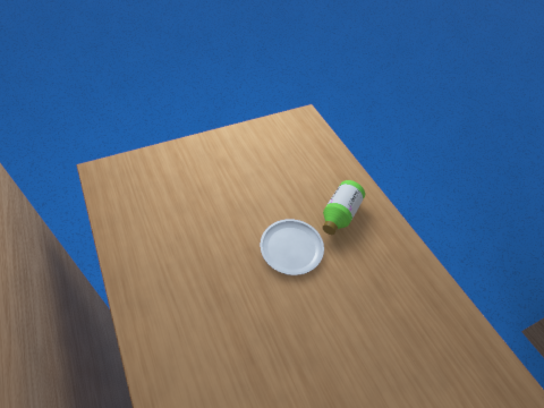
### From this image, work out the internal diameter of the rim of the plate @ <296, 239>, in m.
Roughly 0.13 m

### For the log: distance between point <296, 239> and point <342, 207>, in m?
Roughly 0.12 m

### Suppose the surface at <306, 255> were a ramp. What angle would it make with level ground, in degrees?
Roughly 0 deg

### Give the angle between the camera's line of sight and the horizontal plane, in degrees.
Roughly 53 deg

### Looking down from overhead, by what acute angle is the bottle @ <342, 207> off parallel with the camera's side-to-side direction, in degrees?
Roughly 59 deg

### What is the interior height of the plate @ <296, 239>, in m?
Roughly 0.01 m

